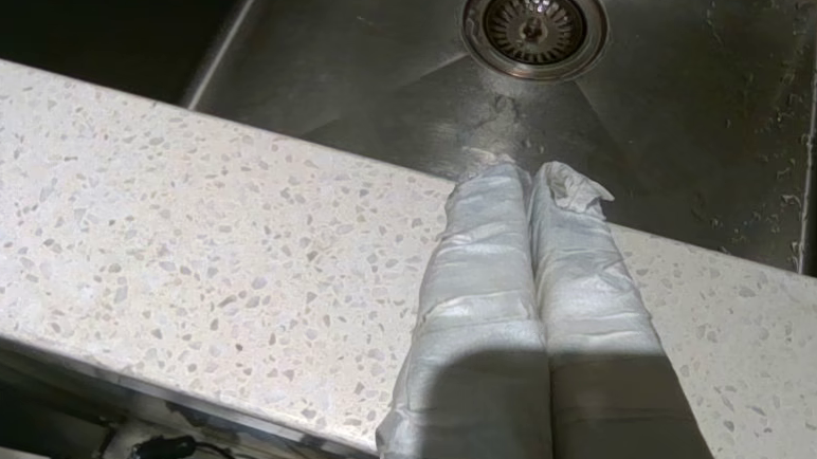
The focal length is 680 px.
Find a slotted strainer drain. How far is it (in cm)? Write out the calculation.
Pixel: (531, 14)
Endpoints: (464, 25), (603, 25)
Apparent size = 603 − 464 = 139 px
True size ≈ 11.8 cm
Distance = focal length × true size ÷ apparent size = 680 × 11.8 ÷ 139 = 57.7 cm
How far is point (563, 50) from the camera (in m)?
0.563
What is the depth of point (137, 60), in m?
0.452
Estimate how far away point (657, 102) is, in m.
0.546
